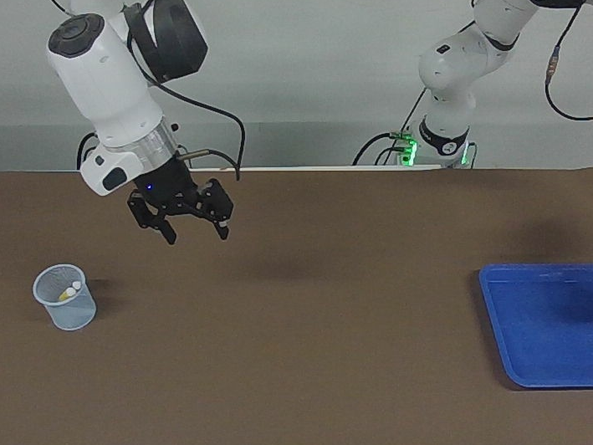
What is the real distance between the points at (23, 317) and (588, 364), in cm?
107.9
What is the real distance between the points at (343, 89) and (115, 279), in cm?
114.5
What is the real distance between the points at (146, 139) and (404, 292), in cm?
61.6
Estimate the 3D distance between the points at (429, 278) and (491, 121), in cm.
114.9
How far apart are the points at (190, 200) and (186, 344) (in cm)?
33.9
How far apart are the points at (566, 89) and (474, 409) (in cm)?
146.0
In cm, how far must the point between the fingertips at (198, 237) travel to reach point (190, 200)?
9.6
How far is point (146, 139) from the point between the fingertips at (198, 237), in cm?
21.6
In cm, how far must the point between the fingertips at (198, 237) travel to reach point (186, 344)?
24.9
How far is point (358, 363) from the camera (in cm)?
95.2
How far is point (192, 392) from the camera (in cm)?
91.8
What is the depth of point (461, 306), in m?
1.025
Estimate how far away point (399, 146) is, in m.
1.436
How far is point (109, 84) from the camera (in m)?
0.576
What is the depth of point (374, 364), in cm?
95.5
